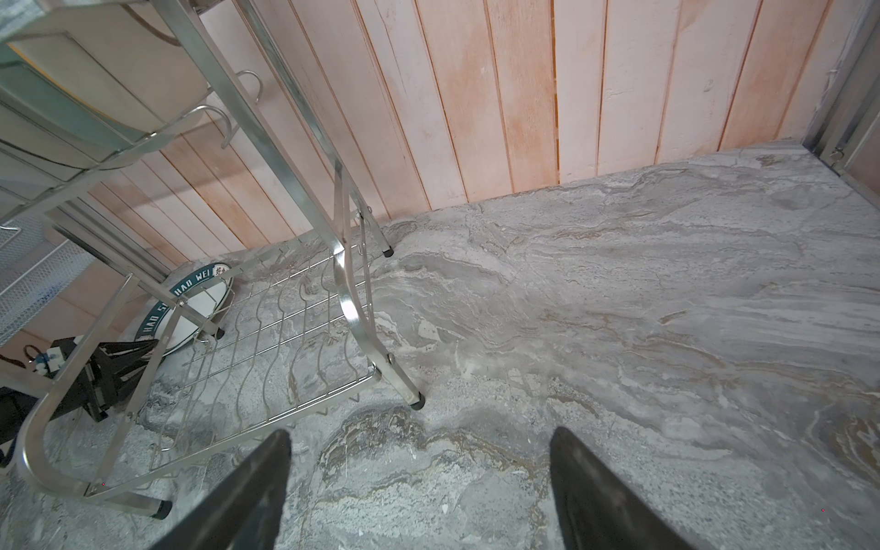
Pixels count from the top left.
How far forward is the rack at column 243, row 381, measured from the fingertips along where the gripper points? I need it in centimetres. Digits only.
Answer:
25.9
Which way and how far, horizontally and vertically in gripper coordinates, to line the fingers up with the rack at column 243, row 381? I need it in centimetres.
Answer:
left: 25.5, down: 23.5
